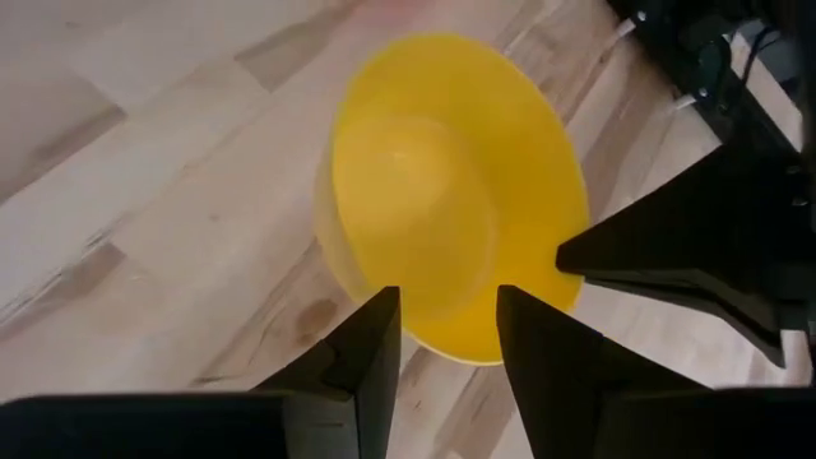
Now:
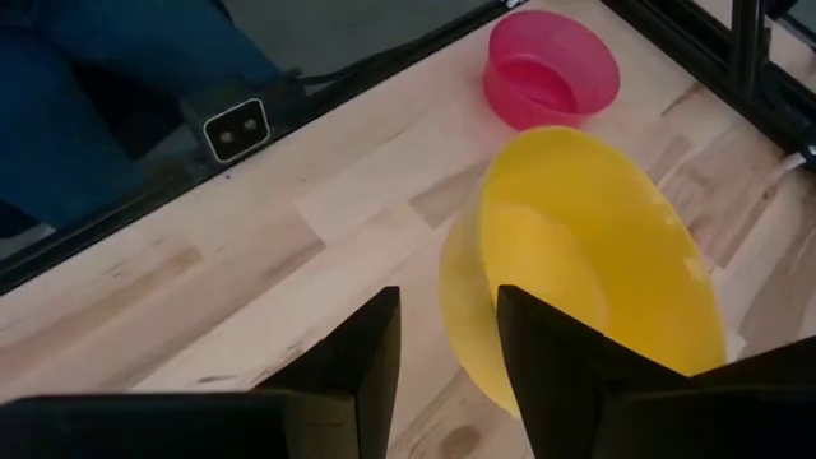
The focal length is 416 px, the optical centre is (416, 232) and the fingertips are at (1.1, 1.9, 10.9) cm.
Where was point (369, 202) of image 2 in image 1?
[181, 57]
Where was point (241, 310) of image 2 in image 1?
[13, 200]
